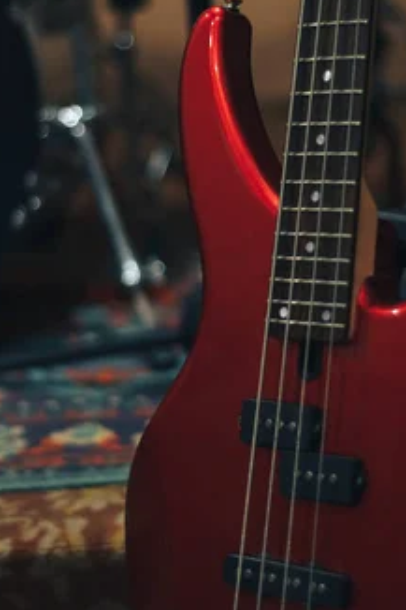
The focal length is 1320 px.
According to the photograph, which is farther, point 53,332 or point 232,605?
point 53,332

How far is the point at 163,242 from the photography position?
2548 mm

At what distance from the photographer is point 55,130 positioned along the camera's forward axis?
209 cm

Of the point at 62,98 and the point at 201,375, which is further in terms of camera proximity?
the point at 62,98

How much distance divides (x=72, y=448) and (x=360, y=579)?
68cm

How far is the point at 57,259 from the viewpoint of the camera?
2601mm

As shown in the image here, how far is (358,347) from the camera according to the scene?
0.86m

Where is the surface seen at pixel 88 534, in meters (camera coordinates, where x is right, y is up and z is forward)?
(-0.11, -0.22, 1.28)

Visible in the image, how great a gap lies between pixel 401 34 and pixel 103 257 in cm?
102

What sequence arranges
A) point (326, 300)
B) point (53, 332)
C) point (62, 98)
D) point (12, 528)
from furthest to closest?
point (62, 98) → point (53, 332) → point (12, 528) → point (326, 300)

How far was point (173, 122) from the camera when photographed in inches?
118

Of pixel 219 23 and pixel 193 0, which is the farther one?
pixel 193 0

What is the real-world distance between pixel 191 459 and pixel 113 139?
7.62 feet

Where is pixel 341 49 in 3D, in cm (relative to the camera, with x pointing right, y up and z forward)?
(10, 18, 90)

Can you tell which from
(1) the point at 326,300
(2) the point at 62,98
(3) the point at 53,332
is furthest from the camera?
(2) the point at 62,98

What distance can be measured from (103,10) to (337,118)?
2479 millimetres

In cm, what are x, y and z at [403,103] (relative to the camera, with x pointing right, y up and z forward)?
(48, 48, 315)

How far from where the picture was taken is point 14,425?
1583 millimetres

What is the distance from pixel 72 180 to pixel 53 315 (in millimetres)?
430

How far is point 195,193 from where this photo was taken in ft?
3.05

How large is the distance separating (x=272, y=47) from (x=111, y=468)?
1.85 m

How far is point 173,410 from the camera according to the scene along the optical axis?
0.95m

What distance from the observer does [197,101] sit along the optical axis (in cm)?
93
